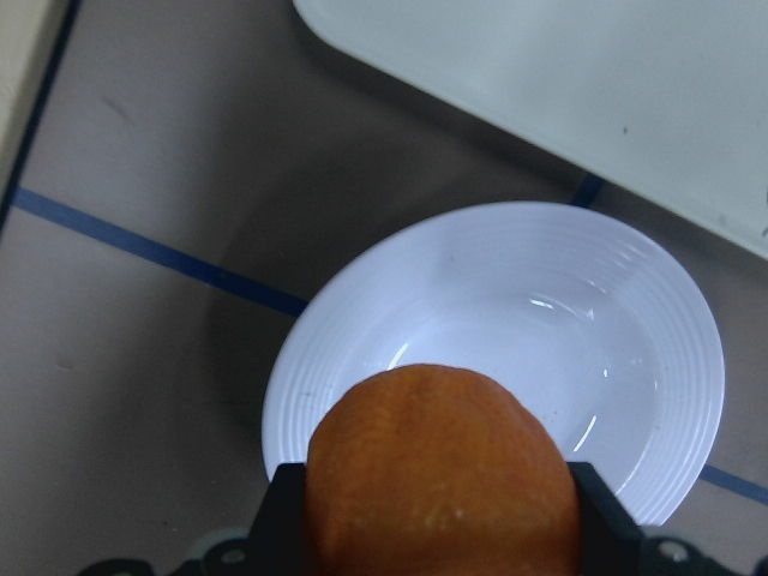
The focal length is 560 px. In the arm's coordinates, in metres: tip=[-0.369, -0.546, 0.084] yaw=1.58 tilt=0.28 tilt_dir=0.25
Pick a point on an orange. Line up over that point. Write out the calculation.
Orange: at (436, 477)
Spot straight below the gripper: (399, 338)
Gap right in the image ≈ -0.004 m
Gap up in the image ≈ 0.029 m, after correcting for the viewing angle (in raw pixels, the point is below the landing spot)
Image right, in the arm's axes = (cos(yaw), sin(yaw)) = (cos(1.58), sin(1.58)) = (-0.009, 1.000)
Image up, in the arm's axes = (-sin(yaw), cos(yaw)) = (-1.000, -0.009)
Move = gap right × image right + gap up × image up = -0.004 × (-0.009, 1.000) + 0.029 × (-1.000, -0.009) = (-0.029, -0.004) m
New position = tip + move = (-0.369, -0.546) + (-0.029, -0.004) = (-0.398, -0.550) m
Length of the move = √((-0.029)² + (-0.004)²) = 0.029 m
Lined up before moving (within 0.02 m)? 0.029 ≥ 0.02, so no
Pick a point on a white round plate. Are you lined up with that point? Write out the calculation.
White round plate: at (550, 299)
Spot straight below the gripper: (399, 338)
Gap right in the image ≈ 0.071 m
Gap up in the image ≈ 0.012 m
Image right, in the arm's axes = (cos(yaw), sin(yaw)) = (cos(1.58), sin(1.58)) = (-0.009, 1.000)
Image up, in the arm's axes = (-sin(yaw), cos(yaw)) = (-1.000, -0.009)
Move = gap right × image right + gap up × image up = 0.071 × (-0.009, 1.000) + 0.012 × (-1.000, -0.009) = (-0.013, 0.071) m
New position = tip + move = (-0.369, -0.546) + (-0.013, 0.071) = (-0.382, -0.475) m
Length of the move = √((-0.013)² + 0.071²) = 0.072 m
Lined up (within 0.02 m)? 0.072 ≥ 0.02, so no
